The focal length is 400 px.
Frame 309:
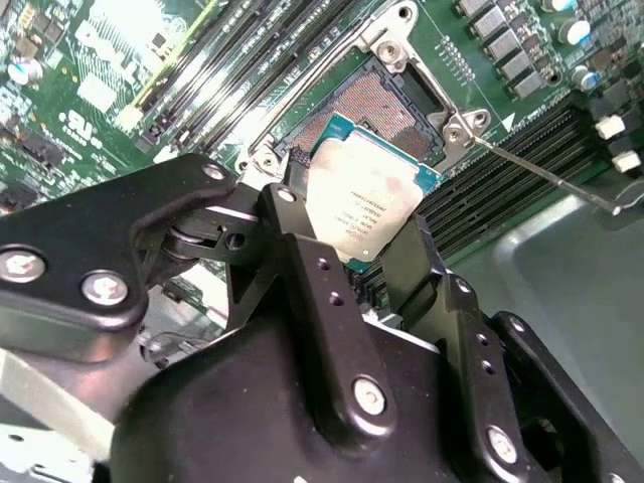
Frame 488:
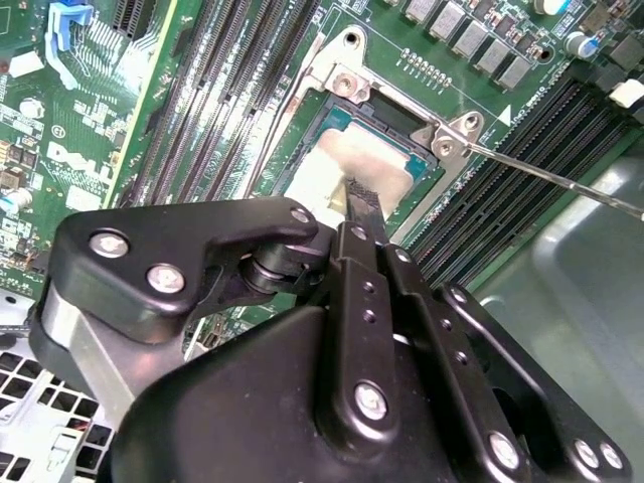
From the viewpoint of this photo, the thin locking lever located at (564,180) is 4 inches away.
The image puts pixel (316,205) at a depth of 7 inches.
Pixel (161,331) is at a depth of 3 inches.
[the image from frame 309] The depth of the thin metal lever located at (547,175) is 5 inches.
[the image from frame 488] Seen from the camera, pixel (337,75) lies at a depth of 6 inches.
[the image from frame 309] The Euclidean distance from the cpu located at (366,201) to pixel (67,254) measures 4 inches.
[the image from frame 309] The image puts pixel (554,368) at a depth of 4 inches.
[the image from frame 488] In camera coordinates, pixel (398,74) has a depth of 6 inches.
